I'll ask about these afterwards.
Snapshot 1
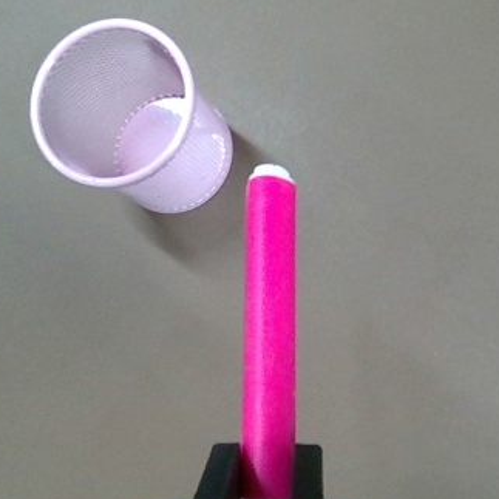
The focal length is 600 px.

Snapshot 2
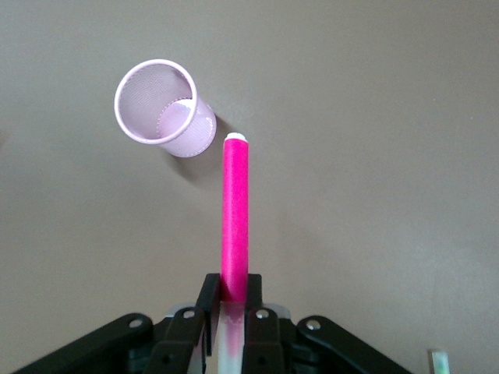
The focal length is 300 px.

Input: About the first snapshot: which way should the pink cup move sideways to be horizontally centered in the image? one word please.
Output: right
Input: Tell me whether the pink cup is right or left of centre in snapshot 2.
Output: left
